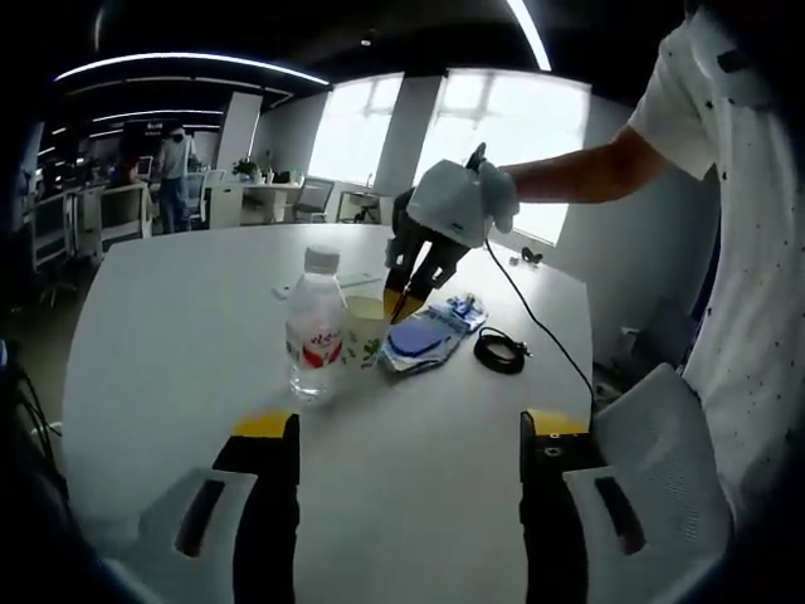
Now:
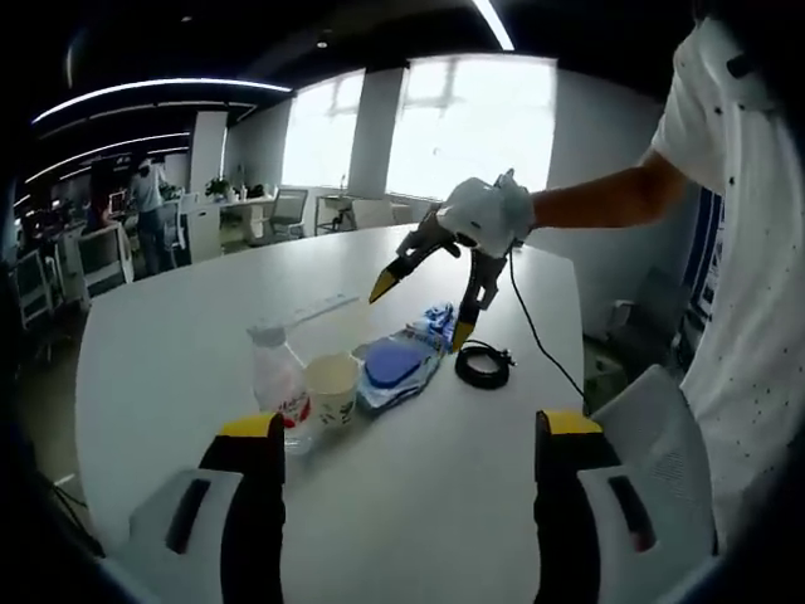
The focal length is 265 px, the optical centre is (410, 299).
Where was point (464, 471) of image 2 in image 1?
[481, 442]
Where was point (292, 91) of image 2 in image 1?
[329, 84]
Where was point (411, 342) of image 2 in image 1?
[434, 322]
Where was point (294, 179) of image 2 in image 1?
[321, 172]
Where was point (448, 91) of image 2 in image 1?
[483, 104]
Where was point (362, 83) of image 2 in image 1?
[400, 86]
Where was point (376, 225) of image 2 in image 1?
hidden
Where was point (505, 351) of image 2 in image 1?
[521, 343]
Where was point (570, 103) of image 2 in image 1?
[601, 130]
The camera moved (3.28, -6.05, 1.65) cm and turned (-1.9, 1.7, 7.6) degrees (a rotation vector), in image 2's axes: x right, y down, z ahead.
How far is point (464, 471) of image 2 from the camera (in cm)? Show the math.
Same point in image 1: (481, 442)
Lens distortion: too large to triangulate
Estimated depth ~ 27.5 cm
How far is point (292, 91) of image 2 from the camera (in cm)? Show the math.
Same point in image 1: (329, 84)
Lens distortion: too large to triangulate
Estimated depth ~ 326.0 cm
